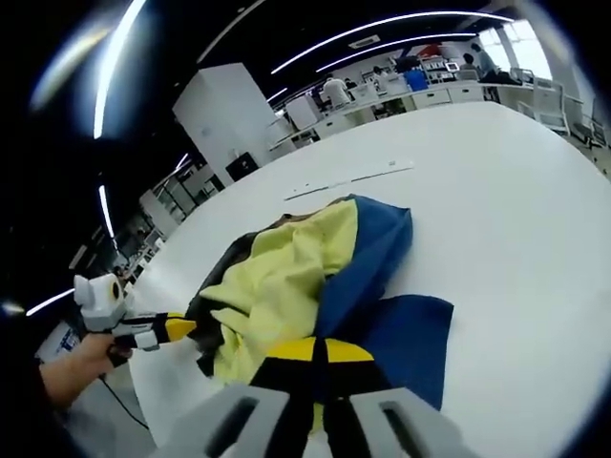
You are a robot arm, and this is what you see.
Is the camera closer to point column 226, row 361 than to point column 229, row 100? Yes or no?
yes
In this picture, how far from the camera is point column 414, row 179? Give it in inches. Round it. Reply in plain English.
Point column 414, row 179 sits about 11 inches away.
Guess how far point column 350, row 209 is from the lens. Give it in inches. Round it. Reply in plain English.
I'd estimate 9 inches.
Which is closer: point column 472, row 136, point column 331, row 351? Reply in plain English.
Point column 331, row 351 sits closer.
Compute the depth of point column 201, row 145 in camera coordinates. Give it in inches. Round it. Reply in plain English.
It's about 100 inches away.
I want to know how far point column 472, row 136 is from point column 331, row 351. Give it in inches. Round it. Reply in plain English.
Close to 19 inches.
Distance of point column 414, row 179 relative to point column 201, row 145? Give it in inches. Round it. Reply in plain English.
About 132 inches, straight-line.
